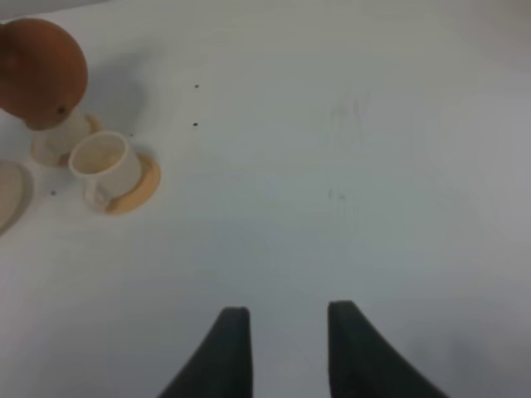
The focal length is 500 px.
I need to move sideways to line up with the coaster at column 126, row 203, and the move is 13.4 centimetres left.
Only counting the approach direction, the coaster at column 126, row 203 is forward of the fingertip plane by 34.0 centimetres.
